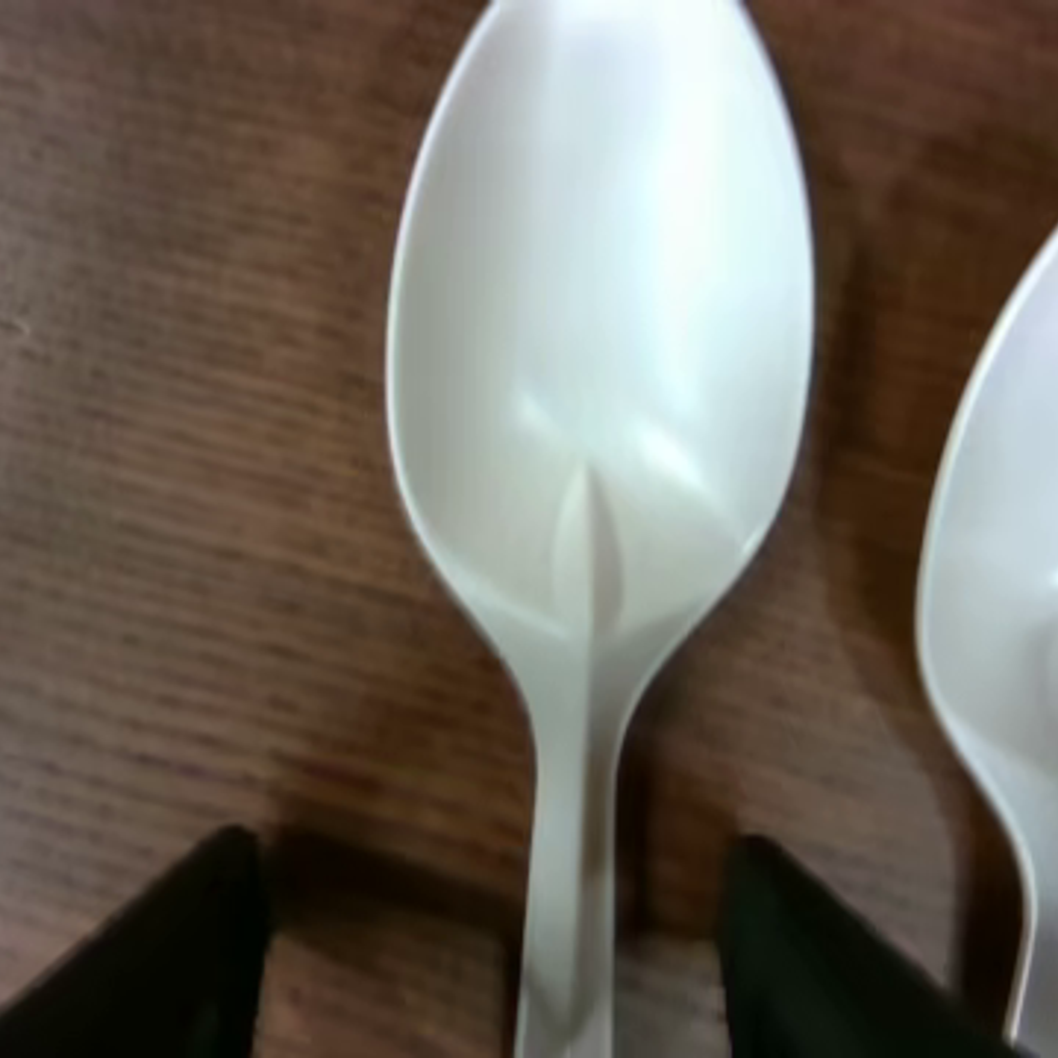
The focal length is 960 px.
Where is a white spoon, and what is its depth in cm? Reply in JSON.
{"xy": [601, 298], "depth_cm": 8.5}
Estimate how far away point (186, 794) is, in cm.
9.8
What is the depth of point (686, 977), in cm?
9.9
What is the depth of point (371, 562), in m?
0.095
